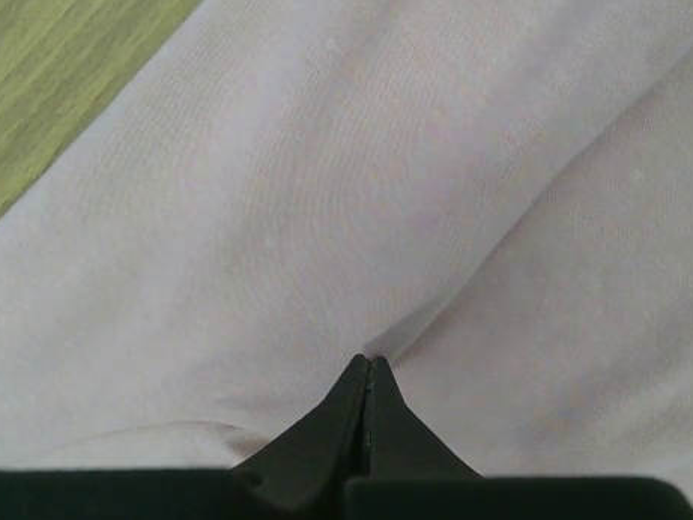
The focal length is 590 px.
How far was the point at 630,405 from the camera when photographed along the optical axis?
151 millimetres

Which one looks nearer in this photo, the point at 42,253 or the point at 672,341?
the point at 672,341

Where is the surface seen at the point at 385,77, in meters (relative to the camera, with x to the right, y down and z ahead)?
(0.010, -0.046, 0.150)

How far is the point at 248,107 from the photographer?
0.164m

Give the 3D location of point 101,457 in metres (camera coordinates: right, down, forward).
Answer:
(-0.084, 0.068, 0.205)

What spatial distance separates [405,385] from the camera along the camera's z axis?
0.166 m

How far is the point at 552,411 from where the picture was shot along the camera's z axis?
158 mm

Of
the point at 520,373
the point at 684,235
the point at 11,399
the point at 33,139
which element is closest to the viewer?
the point at 684,235

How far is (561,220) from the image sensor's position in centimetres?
14.5

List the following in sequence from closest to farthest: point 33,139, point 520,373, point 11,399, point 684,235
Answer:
point 684,235 < point 520,373 < point 33,139 < point 11,399

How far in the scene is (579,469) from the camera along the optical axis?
160mm

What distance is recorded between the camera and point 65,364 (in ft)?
0.670

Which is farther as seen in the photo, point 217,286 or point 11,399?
point 11,399

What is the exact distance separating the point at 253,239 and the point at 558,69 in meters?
0.092

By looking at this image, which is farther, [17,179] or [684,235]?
[17,179]

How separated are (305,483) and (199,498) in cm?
4.1

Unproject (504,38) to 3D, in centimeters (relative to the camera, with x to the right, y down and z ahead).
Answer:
(3.7, -5.2, 13.9)

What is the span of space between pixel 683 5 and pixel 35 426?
0.237 m

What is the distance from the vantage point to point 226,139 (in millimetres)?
168

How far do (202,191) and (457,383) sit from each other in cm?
9.1

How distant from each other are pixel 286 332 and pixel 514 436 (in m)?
0.073

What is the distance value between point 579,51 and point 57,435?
207mm

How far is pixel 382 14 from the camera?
14.8 centimetres
